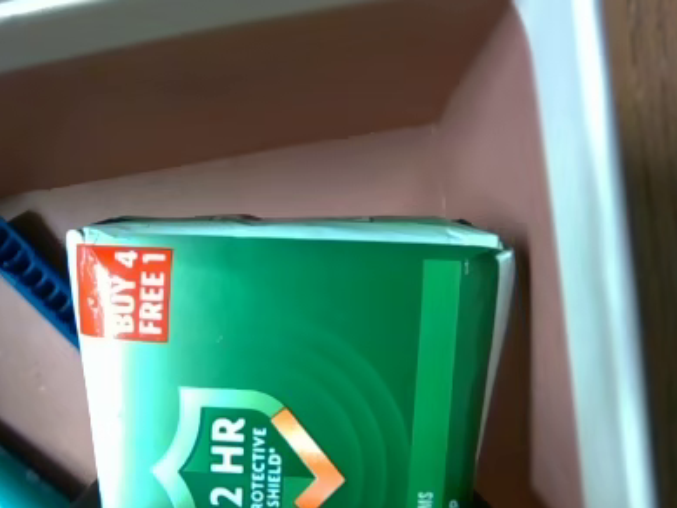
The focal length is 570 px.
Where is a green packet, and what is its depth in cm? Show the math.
Position in the image: (289, 340)
Edges: (93, 422), (482, 422)
Size in pixels = 482 - 93 = 389 px
Real size ≈ 4.6 cm
Distance = focal length * real size / size in pixels = 570 * 4.6 / 389 = 6.7 cm
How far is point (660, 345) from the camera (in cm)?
13.6
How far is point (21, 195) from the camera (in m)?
0.152
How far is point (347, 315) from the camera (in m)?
0.062
